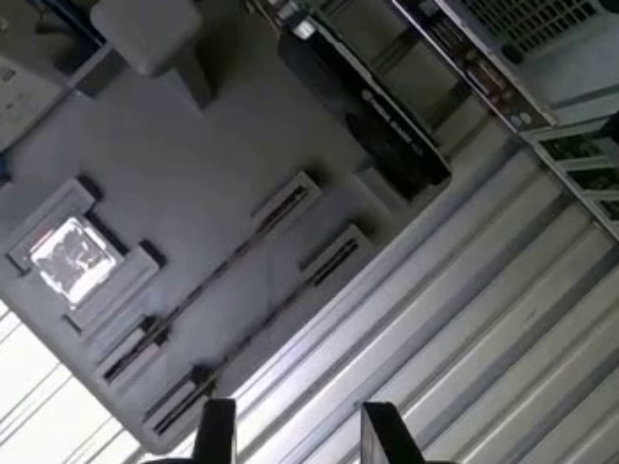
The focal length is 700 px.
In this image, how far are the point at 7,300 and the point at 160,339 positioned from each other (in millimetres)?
82

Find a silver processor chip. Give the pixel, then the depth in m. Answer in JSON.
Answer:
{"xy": [71, 257], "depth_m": 0.342}

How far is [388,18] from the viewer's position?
1.201ft

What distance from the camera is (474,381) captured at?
381 millimetres

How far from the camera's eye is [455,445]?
383 millimetres

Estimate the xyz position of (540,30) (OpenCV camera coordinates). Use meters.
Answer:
(0.087, -0.076, 0.270)

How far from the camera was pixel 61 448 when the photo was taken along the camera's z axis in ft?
1.198

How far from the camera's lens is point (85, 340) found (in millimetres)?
352

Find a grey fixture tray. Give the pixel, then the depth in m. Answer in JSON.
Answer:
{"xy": [216, 128], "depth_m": 0.354}

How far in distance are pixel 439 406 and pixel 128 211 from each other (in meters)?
0.193

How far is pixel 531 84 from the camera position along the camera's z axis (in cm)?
30.7

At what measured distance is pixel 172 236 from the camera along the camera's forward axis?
1.168ft

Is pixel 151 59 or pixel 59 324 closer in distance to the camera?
pixel 151 59

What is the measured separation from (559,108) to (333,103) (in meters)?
0.097

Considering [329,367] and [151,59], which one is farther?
[329,367]

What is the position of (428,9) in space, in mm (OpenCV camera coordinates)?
(55, -104, 328)

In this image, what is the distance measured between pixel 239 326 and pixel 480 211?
0.458ft

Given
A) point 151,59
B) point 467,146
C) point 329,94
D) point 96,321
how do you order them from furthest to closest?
point 467,146 → point 96,321 → point 329,94 → point 151,59

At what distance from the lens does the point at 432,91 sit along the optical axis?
37.0 cm
